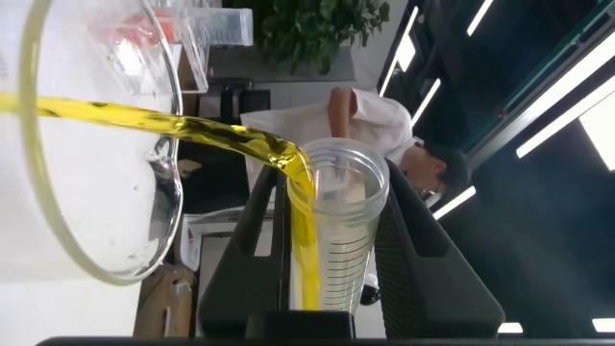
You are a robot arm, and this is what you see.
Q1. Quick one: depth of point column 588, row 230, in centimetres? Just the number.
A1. 267.5

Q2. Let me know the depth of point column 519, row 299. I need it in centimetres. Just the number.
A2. 341.4

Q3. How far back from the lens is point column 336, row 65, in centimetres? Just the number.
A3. 331.8

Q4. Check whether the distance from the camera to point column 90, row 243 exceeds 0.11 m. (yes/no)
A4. yes

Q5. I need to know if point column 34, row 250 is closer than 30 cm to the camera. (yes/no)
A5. yes

